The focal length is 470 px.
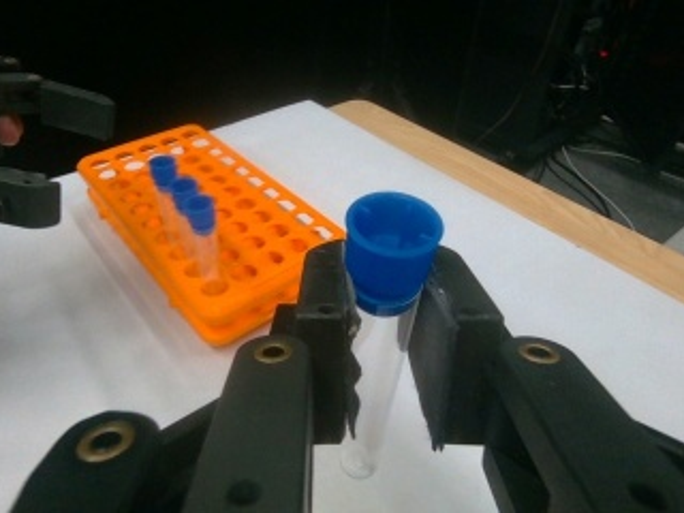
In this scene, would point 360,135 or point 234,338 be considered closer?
point 234,338

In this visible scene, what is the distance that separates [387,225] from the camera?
7.5cm

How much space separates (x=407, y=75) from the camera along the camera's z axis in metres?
1.588

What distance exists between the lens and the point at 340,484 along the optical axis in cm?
25.7

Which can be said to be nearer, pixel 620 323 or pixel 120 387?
pixel 120 387

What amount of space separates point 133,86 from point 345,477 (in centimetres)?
108.2

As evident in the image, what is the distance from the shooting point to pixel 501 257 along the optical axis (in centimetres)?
40.6

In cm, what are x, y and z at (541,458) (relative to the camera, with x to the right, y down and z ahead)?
(2.3, 2.3, 5.4)

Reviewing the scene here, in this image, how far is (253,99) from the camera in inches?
53.59

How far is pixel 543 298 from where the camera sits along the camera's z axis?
371 millimetres

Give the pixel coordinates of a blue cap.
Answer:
(394, 249)

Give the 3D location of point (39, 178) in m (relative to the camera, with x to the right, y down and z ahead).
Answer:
(-0.129, -0.033, 0.194)

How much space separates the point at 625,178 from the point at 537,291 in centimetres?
164.8

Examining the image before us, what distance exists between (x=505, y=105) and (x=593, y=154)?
0.619 meters

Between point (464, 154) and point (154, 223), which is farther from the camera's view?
point (464, 154)

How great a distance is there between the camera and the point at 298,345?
0.071m

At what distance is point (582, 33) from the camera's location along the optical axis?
5.574ft

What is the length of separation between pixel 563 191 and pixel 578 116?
386mm
